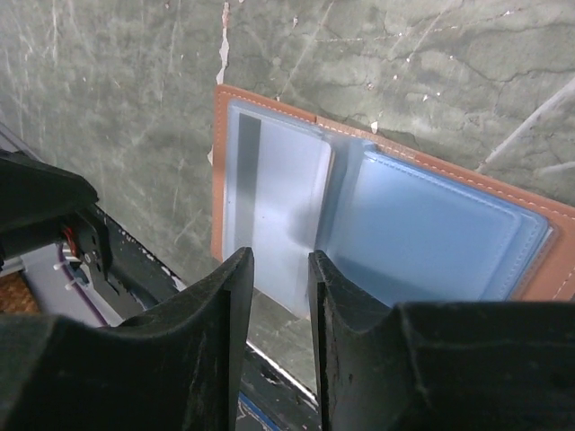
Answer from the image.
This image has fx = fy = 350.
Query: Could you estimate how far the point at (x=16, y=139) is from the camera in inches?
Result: 16.5
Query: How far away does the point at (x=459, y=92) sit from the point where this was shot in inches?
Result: 4.3
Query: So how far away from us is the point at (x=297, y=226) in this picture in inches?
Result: 6.5
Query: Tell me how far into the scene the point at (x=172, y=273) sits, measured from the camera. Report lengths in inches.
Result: 10.9
